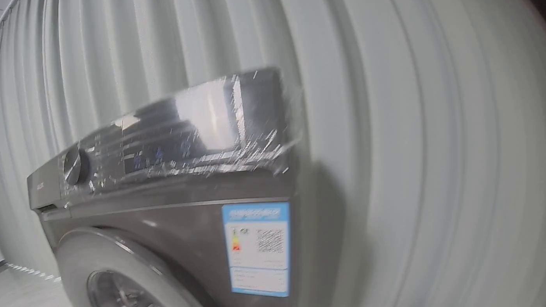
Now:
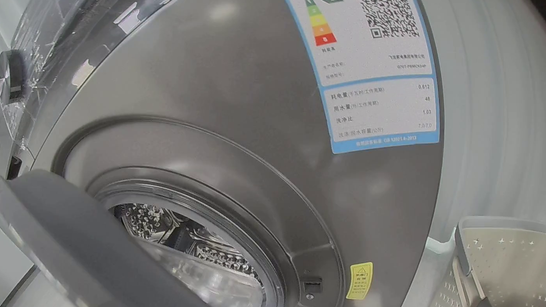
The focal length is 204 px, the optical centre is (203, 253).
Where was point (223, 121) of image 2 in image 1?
[188, 263]
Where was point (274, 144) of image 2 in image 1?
[208, 280]
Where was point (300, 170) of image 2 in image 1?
[218, 293]
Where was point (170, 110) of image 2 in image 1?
[165, 248]
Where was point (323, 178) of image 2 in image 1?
[228, 299]
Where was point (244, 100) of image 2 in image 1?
[198, 259]
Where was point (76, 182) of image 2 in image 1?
[96, 245]
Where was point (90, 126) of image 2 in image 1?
[120, 229]
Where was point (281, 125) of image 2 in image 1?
[211, 274]
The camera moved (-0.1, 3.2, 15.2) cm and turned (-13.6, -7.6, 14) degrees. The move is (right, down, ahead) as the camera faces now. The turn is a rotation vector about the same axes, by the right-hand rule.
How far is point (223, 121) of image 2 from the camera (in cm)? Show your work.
Same point in image 1: (188, 263)
Lens distortion: too large to triangulate
Estimated depth ≈ 11.2 cm
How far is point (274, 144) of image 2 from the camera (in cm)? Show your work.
Same point in image 1: (208, 280)
Lens distortion: too large to triangulate
Estimated depth ≈ 11.1 cm
